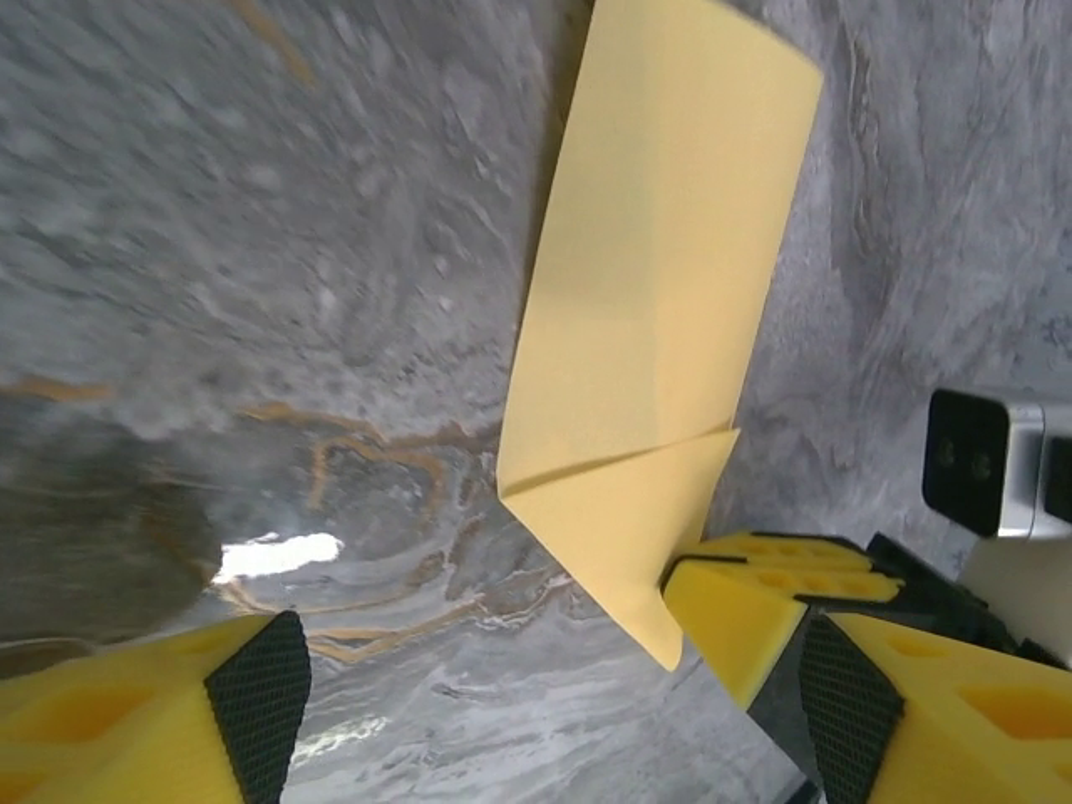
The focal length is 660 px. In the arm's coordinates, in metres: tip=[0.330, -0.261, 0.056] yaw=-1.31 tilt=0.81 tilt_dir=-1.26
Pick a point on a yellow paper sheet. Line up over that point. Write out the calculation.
Yellow paper sheet: pixel (694, 108)
Where the gripper would land: (388, 532)
Error right in the image ≈ 0.083 m
Error up in the image ≈ 0.071 m
Image right, in the arm's axes = (cos(yaw), sin(yaw)) = (cos(-1.31), sin(-1.31)) = (0.258, -0.966)
Image up, in the arm's axes = (-sin(yaw), cos(yaw)) = (0.966, 0.258)
Move = error right · image right + error up · image up = 0.083 · (0.258, -0.966) + 0.071 · (0.966, 0.258) = (0.090, -0.062) m
Target = tip + move = (0.330, -0.261) + (0.090, -0.062) = (0.420, -0.323) m
Distance to move = √(0.090² + (-0.062)²) = 0.109 m
Lined up already (within 0.02 m)? 0.109 ≥ 0.02, so no
